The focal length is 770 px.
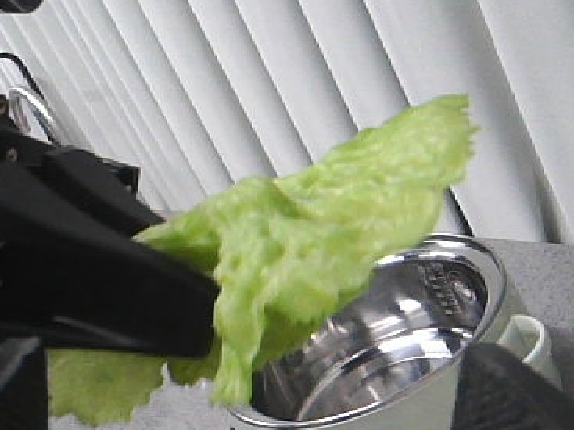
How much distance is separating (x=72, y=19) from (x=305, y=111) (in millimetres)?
636

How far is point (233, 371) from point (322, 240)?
35 mm

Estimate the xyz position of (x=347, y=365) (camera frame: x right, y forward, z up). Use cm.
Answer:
(5.4, 68.9, -13.3)

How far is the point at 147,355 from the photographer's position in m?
0.212

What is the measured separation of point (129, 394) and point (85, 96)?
148.0 cm

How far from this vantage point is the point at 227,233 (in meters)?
0.192

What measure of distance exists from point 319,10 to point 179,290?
2.496 ft

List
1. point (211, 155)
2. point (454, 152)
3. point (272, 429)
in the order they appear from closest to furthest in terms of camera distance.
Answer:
point (454, 152)
point (272, 429)
point (211, 155)

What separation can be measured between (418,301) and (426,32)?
0.986 feet

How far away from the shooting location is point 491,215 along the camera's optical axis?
0.887m

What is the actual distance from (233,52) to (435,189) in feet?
3.265

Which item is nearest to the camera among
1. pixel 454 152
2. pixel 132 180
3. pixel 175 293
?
pixel 454 152

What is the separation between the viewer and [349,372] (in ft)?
2.250

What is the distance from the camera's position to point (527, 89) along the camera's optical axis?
0.734 metres

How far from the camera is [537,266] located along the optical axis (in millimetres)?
818

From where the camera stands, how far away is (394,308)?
67.7 centimetres

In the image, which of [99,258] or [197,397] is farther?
[197,397]

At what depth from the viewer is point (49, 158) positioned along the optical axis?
23.4 cm

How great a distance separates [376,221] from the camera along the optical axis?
16.2 centimetres

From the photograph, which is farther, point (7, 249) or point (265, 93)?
point (265, 93)

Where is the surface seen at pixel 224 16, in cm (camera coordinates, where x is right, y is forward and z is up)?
(-8.9, 109.7, 28.3)

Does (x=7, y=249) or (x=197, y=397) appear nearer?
(x=7, y=249)

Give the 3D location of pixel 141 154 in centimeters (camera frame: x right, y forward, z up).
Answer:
(-29.9, 157.8, 12.5)
